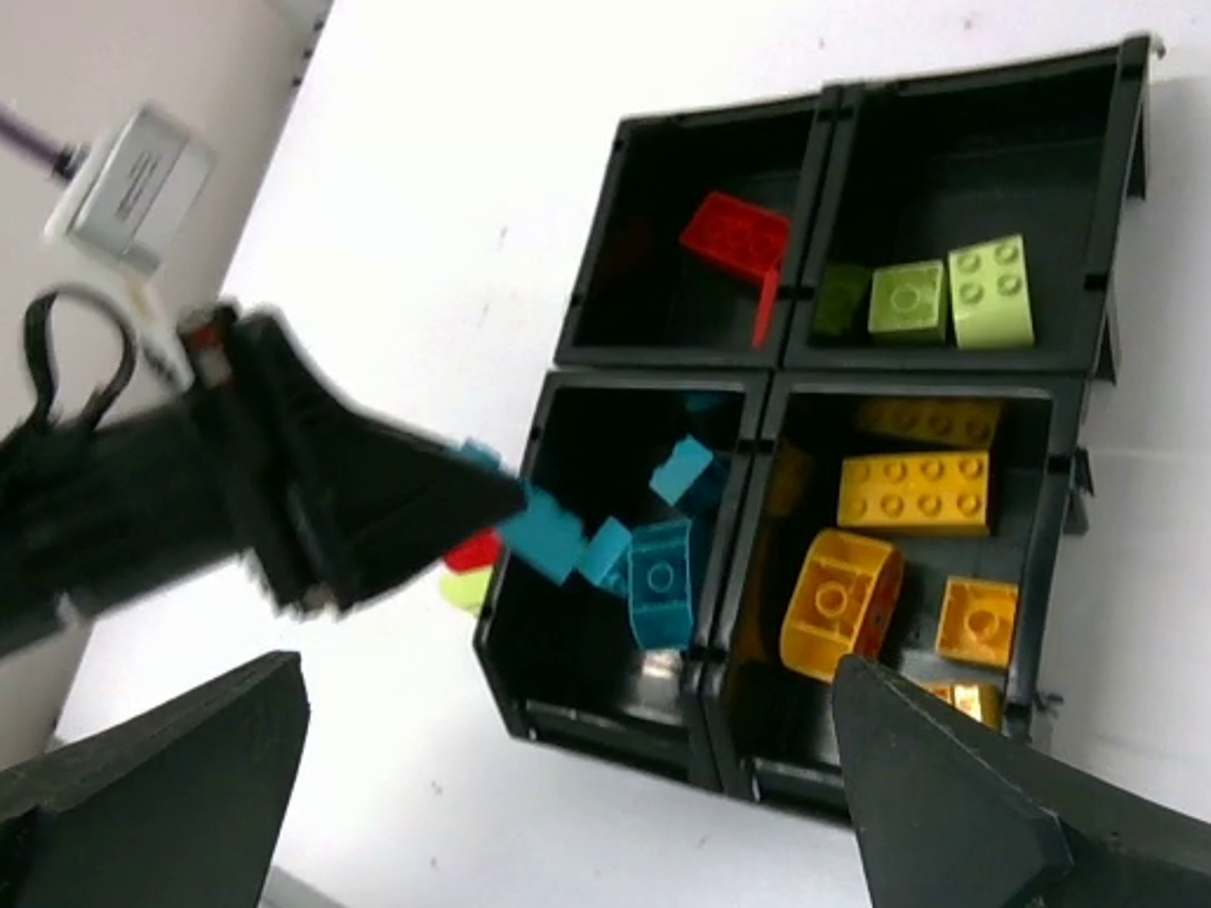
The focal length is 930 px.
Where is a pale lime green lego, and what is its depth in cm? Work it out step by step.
Location: (991, 283)
Endpoints: (950, 298), (1027, 290)
Size in the image = √((1027 - 950)² + (298 - 290)²) = 77 px
True size ≈ 3.2 cm
Depth = focal length · true size / size in the image = 930 · 3.2 / 77 = 38.6 cm
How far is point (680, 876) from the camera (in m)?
0.433
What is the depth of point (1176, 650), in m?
0.355
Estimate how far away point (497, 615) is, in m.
0.432
